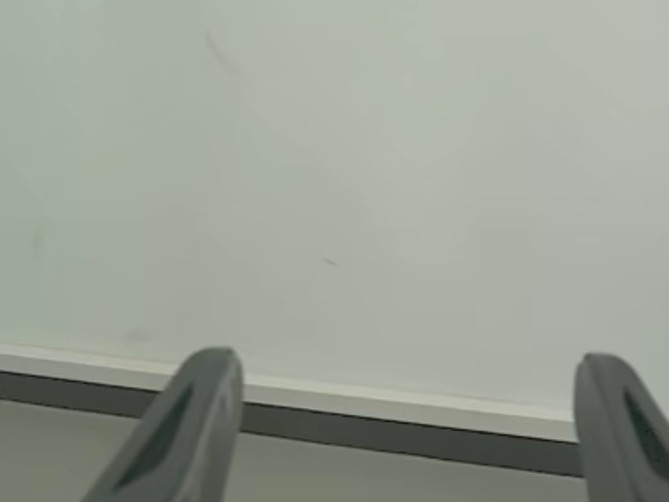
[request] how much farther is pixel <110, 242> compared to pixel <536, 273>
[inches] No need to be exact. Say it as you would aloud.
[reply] five inches
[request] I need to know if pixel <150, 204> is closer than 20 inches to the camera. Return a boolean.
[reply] false
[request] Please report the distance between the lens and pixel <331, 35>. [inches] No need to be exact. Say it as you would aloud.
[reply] twenty-four inches
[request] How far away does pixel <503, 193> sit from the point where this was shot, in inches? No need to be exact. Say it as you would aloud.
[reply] twenty-five inches
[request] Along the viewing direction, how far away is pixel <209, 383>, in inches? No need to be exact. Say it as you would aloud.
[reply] four inches
